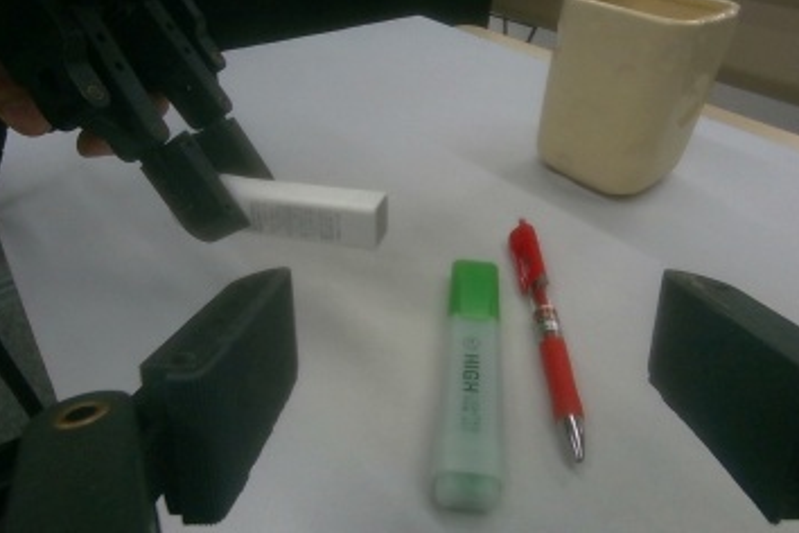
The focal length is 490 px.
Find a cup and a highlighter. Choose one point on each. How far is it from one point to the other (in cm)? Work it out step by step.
Cup: at (642, 39), depth ~ 26.0 cm
Highlighter: at (466, 470), depth ~ 16.3 cm
Difference across the image ~ 21.3 cm
Depth difference = 26.0 - 16.3 = 9.7 cm
Total distance = sqrt(difference across the image**2 + depth difference**2) = sqrt(21.3**2 + 9.7**2) = 23.4 cm
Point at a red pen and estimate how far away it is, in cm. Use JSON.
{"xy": [522, 240], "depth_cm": 27.0}
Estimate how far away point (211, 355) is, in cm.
6.7
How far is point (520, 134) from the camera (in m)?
0.40
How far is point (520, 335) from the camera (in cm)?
23.0
